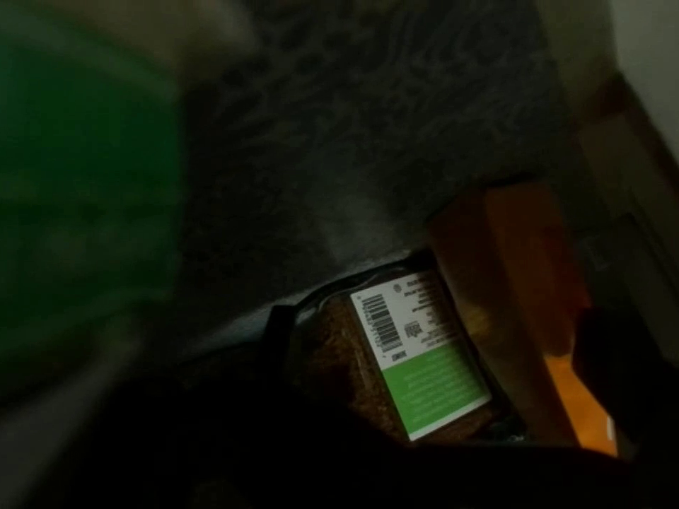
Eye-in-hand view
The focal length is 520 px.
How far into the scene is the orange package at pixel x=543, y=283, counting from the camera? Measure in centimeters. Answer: 17.0 centimeters
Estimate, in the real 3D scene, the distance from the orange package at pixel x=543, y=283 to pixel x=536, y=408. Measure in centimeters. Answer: 4.2 centimeters
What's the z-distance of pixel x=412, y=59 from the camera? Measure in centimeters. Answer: 8.4 centimeters
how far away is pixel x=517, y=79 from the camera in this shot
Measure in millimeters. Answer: 110 millimeters
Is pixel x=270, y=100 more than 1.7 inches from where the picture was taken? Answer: Yes
